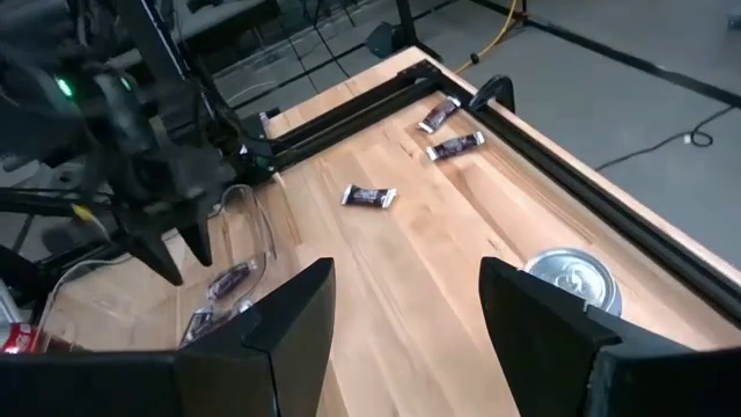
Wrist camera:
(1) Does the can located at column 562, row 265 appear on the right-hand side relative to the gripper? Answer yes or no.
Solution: Yes
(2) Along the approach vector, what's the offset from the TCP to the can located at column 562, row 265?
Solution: 12.2 centimetres
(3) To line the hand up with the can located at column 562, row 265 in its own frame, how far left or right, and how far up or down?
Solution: 11.1 centimetres right / 6.7 centimetres down
